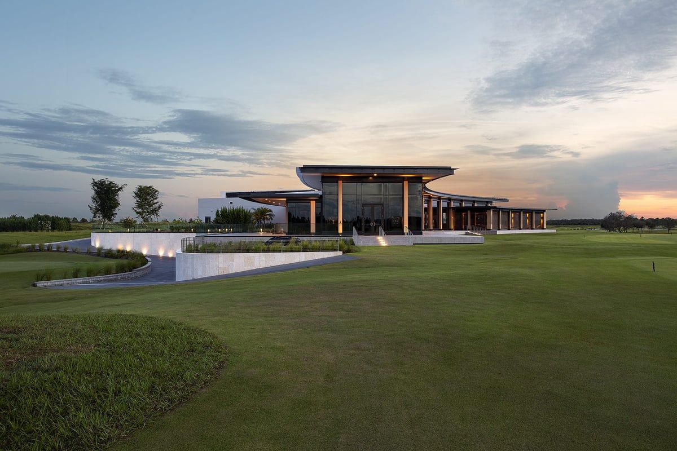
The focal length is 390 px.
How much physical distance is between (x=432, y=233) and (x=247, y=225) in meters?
20.6

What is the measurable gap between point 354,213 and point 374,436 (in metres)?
34.0

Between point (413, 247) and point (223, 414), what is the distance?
1074 inches

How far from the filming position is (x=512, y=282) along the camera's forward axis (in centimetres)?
1251

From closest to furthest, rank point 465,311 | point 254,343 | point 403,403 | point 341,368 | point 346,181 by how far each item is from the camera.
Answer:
point 403,403 → point 341,368 → point 254,343 → point 465,311 → point 346,181

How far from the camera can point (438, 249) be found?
28703 mm

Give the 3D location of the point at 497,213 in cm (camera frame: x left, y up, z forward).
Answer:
(-2727, 199, 6688)

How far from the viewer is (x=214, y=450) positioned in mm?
3410

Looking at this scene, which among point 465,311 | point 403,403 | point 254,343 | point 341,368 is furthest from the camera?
point 465,311

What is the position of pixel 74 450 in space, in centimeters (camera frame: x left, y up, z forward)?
(228, -194, 336)

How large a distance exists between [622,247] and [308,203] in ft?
97.7

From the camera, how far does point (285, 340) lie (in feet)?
20.9

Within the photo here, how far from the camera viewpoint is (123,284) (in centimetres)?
1997

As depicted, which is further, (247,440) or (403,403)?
(403,403)

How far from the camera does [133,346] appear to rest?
541 centimetres

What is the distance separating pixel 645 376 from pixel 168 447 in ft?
18.7

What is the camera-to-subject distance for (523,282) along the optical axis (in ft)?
41.6

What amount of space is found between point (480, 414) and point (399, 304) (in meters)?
5.10

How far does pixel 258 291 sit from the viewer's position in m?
11.7

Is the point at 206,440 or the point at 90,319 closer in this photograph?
the point at 206,440

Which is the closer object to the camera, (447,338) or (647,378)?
(647,378)

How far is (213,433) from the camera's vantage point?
3650mm

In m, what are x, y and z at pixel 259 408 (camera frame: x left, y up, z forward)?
(0.84, -1.93, 4.11)
